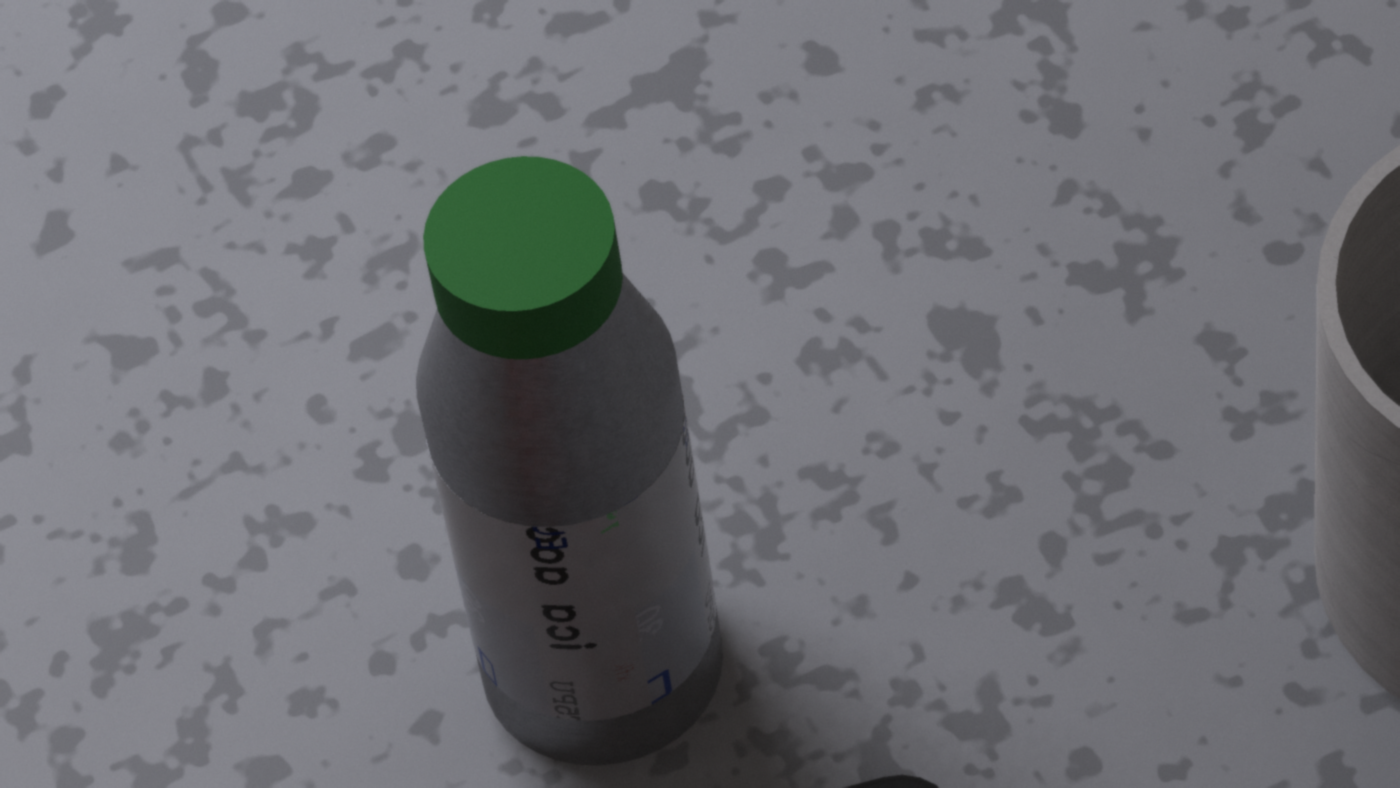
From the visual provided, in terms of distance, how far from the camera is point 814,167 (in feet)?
3.269

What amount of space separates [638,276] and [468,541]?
117 mm

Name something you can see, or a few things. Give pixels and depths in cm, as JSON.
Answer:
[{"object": "bottle", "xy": [564, 469], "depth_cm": 85.4}]

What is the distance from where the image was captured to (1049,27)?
1.010 metres

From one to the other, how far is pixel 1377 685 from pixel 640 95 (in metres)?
0.188

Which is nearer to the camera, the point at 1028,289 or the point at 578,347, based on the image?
the point at 578,347

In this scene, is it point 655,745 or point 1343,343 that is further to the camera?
point 655,745

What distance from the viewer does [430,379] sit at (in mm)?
859

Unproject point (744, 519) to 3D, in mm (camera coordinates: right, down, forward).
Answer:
(8, 22, 953)

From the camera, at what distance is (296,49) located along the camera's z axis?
1.024 meters

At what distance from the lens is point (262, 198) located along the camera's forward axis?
1.004 m

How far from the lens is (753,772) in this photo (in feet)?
3.028

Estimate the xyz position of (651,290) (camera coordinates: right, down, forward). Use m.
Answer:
(-0.009, -0.019, 0.984)

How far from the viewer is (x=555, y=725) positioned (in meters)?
0.918

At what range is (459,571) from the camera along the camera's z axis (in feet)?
2.948

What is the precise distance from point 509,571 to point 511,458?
33 mm

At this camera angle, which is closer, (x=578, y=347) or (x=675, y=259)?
(x=578, y=347)

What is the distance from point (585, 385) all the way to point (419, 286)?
148mm
